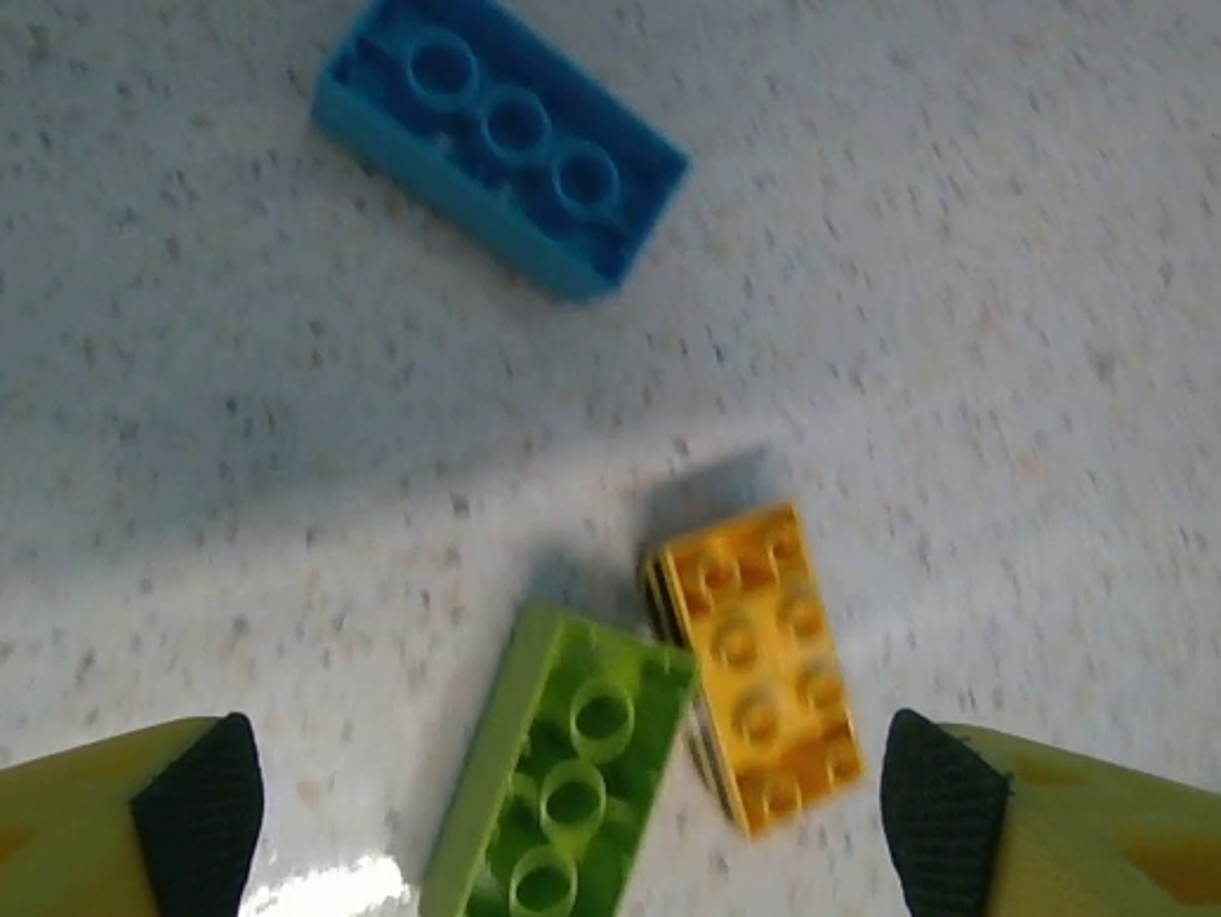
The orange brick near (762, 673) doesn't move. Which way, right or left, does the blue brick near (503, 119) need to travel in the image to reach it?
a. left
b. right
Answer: b
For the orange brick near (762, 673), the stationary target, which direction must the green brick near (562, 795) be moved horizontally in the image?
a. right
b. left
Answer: a
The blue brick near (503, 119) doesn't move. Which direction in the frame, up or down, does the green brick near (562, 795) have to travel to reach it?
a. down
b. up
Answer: b
